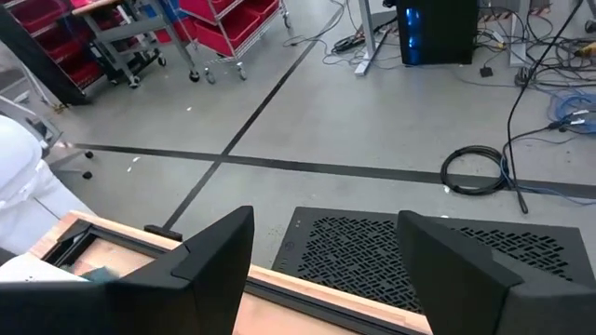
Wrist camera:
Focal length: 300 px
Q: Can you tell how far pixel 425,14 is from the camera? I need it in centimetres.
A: 188.9
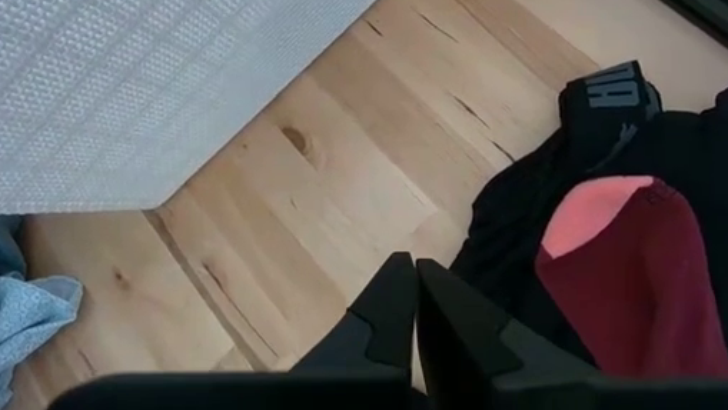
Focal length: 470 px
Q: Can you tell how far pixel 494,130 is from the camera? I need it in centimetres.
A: 29.5
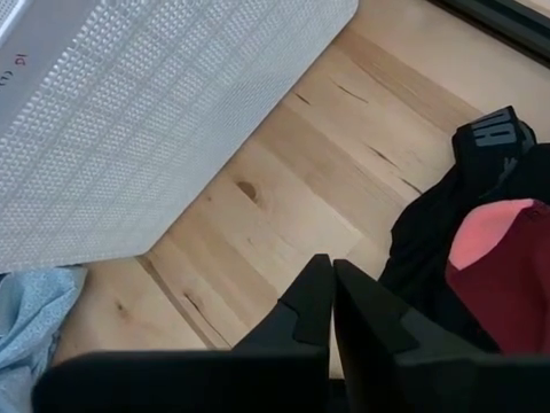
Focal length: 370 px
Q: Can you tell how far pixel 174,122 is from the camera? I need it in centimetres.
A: 26.0
